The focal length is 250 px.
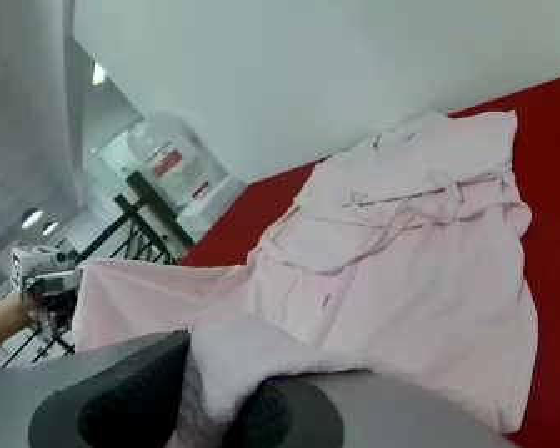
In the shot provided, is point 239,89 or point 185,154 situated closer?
point 239,89

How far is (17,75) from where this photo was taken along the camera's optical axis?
1.530 m

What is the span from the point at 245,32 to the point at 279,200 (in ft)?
1.770

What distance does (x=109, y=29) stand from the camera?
0.806 metres

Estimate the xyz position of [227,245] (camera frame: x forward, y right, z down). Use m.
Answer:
(0.797, -0.164, 0.071)

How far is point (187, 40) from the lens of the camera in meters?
0.746

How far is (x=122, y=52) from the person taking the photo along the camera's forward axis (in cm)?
90.2

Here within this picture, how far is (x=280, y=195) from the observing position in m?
0.854

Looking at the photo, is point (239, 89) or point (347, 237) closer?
point (347, 237)

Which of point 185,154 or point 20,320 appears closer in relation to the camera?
point 20,320

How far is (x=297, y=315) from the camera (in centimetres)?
40.9

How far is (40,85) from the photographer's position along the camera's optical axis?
1.427 metres

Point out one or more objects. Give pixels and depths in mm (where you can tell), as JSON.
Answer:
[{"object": "garment", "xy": [407, 255], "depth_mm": 378}, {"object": "cloth", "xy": [185, 442]}]

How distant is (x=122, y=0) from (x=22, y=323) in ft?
3.950

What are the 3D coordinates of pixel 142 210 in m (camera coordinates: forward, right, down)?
(2.287, -1.374, -0.130)

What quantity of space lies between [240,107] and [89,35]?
101.6cm

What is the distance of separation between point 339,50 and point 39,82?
257.0 centimetres

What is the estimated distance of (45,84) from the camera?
1364 mm
